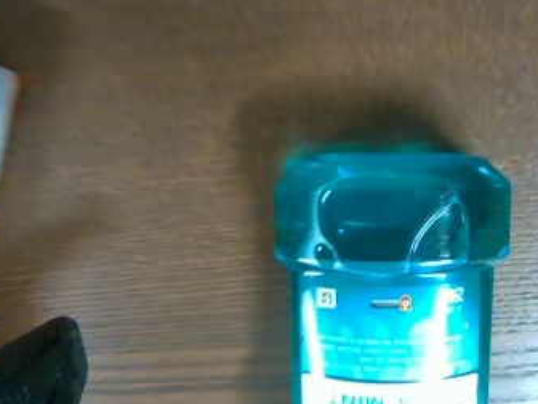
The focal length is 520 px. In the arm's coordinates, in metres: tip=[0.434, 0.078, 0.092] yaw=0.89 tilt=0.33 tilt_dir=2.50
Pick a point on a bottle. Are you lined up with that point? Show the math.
Bottle: pixel (389, 217)
Where the gripper would land: (337, 250)
Offset right in the image ≈ 0.016 m
Offset up in the image ≈ 0.010 m
Image right, in the arm's axes = (cos(yaw), sin(yaw)) = (cos(0.89), sin(0.89)) = (0.629, 0.777)
Image up, in the arm's axes = (-sin(yaw), cos(yaw)) = (-0.777, 0.629)
Move = offset right × image right + offset up × image up = 0.016 × (0.629, 0.777) + 0.010 × (-0.777, 0.629) = (0.002, 0.019) m
Goal = tip + move = (0.434, 0.078) + (0.002, 0.019) = (0.436, 0.097) m
Length of the move = √(0.002² + 0.019²) = 0.019 m
Lined up (within 0.02 m)? 0.019 < 0.02, so yes
